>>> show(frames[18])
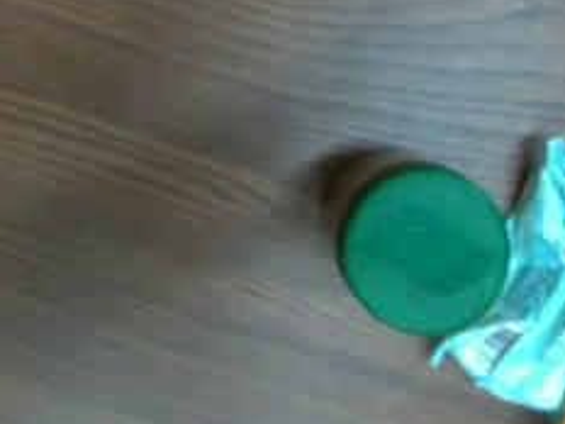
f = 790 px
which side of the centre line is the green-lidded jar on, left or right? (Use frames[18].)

Right.

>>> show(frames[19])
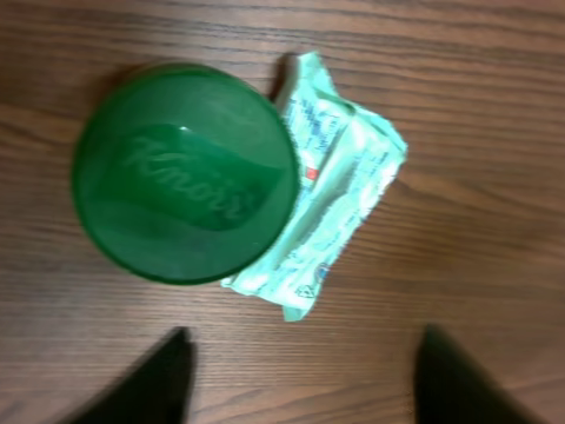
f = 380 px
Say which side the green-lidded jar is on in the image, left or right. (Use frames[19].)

Left.

